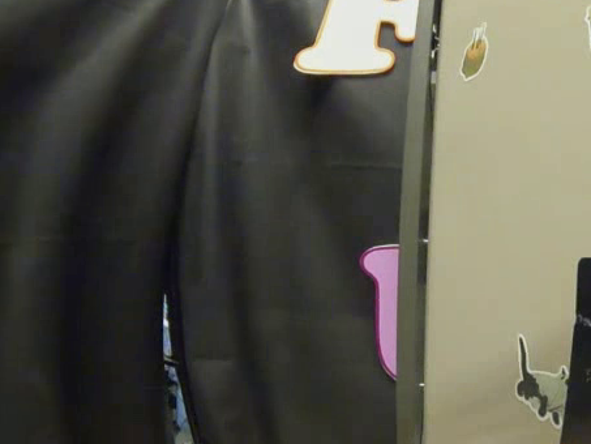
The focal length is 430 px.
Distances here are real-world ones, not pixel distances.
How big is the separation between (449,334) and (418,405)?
8.7 cm

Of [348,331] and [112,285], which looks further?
[348,331]

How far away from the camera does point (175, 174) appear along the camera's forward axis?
687 millimetres

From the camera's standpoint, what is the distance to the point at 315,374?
0.689 m

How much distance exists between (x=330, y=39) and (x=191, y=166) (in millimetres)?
341

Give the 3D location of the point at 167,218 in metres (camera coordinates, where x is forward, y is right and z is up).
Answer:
(0.674, -0.215, 0.011)

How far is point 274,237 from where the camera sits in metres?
0.709

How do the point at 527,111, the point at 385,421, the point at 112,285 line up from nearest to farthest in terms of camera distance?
1. the point at 527,111
2. the point at 112,285
3. the point at 385,421

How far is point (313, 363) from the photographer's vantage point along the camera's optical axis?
2.263 feet

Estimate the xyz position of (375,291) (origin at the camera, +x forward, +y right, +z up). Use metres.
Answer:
(0.670, 0.130, -0.131)

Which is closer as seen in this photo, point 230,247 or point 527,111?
point 527,111

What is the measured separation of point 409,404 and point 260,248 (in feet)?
1.490

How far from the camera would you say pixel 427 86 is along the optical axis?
1.015ft

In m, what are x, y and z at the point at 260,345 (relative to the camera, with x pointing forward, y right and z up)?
(0.702, -0.071, -0.236)

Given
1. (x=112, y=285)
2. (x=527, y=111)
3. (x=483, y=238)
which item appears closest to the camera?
(x=527, y=111)

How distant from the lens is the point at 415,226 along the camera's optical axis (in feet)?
0.987

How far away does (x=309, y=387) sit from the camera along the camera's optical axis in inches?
27.15

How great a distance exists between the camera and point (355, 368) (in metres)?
0.674

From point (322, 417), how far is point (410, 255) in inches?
20.93

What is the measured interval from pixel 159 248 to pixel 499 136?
55.9cm

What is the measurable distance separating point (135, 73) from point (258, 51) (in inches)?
10.39

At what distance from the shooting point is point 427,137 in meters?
0.306

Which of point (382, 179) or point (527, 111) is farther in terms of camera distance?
point (382, 179)
